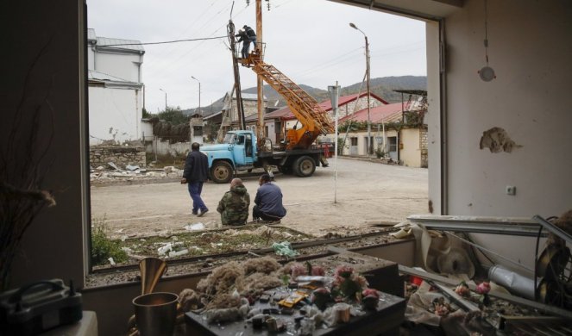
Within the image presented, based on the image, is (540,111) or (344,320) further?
(540,111)

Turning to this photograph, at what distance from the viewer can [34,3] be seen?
8.33 feet

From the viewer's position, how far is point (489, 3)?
13.5 feet

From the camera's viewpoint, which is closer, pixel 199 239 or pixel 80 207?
pixel 80 207

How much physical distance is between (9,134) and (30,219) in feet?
2.00

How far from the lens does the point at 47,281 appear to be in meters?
2.03

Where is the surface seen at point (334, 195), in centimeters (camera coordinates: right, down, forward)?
(138, 77, 1123)

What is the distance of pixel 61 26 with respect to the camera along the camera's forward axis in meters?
2.61

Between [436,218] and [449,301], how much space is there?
0.93m

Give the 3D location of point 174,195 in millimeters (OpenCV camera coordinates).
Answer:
(-3263, 797, 11555)

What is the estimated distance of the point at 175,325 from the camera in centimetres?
264

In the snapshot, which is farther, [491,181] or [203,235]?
[203,235]

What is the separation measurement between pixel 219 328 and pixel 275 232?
3.63m

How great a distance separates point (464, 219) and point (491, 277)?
2.52 ft

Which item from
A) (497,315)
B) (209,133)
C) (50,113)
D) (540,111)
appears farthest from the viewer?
(209,133)

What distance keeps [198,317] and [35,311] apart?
0.77 meters

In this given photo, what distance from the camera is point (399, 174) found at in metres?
17.1

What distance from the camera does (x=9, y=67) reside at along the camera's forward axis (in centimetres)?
250

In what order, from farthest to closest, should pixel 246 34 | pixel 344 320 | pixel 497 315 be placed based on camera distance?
1. pixel 246 34
2. pixel 497 315
3. pixel 344 320

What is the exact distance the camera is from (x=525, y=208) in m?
3.91

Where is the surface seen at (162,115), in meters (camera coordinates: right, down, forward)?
(-9.32, -4.01, 29.78)

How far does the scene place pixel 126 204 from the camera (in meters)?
9.94

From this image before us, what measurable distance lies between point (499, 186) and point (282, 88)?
40.2ft
